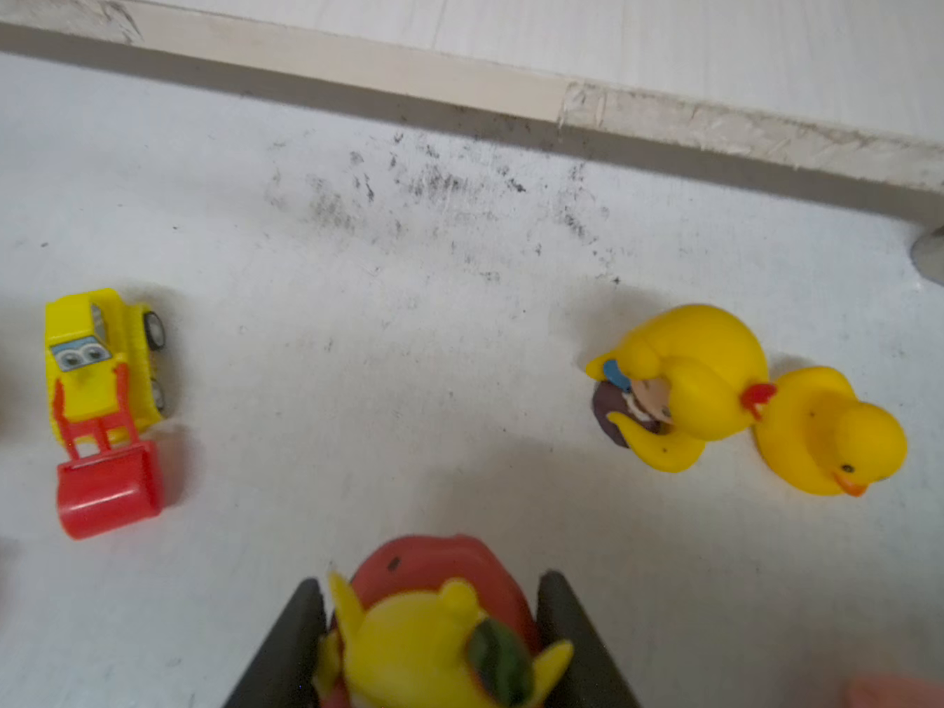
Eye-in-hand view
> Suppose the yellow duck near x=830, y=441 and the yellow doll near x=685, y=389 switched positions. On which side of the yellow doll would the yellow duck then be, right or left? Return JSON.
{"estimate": "left"}
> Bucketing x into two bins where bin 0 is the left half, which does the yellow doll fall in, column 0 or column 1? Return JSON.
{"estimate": "column 1"}
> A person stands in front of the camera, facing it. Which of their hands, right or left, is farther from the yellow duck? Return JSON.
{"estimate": "right"}
